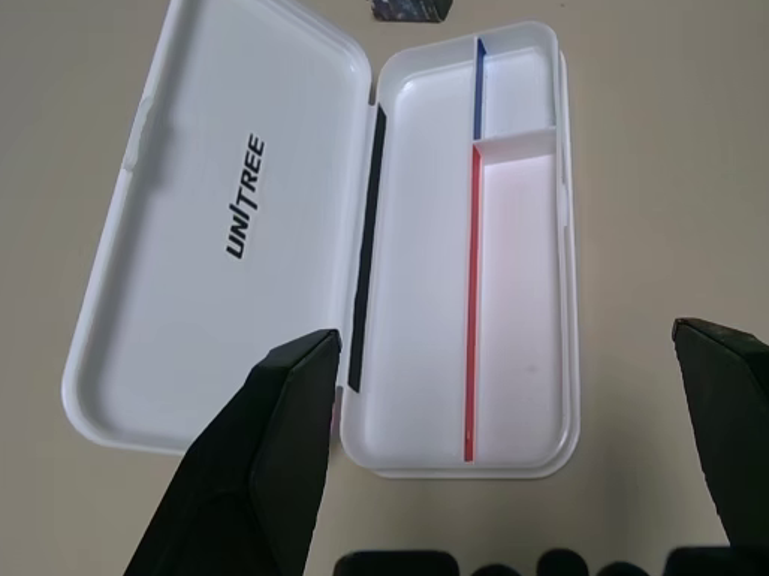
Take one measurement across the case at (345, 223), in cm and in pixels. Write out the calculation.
Actual size ≈ 16.0 cm
Edges: (113, 198), (574, 248)
Size in the image = √((574 - 113)² + (248 - 198)²) = 464 px
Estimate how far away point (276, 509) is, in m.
0.088
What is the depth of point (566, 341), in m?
0.214
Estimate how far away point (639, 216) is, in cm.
23.0
